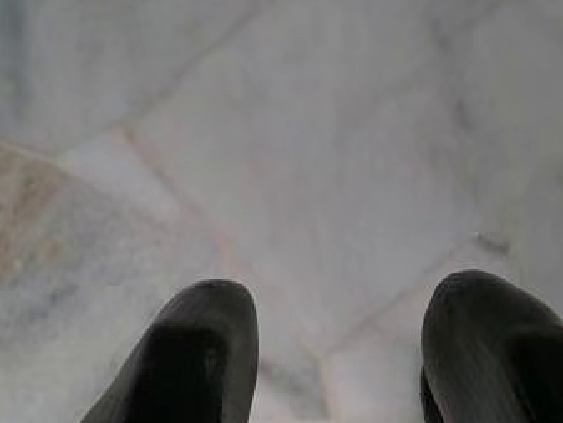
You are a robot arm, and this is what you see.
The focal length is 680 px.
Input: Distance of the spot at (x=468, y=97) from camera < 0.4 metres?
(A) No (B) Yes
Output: A
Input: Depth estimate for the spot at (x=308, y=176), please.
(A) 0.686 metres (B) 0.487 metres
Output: A
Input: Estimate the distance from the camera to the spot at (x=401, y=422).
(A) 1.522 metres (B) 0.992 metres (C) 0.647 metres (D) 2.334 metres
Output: C
